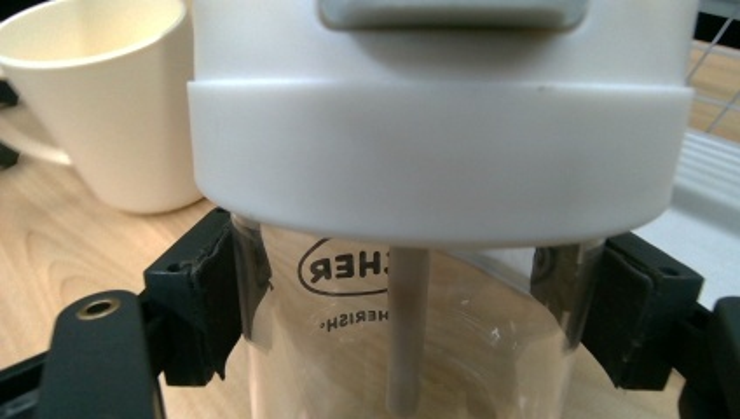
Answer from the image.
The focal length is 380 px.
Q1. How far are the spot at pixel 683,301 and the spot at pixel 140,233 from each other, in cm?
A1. 22.6 cm

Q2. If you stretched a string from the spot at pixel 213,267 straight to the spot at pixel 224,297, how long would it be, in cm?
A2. 0.8 cm

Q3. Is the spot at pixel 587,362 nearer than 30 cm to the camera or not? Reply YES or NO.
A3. YES

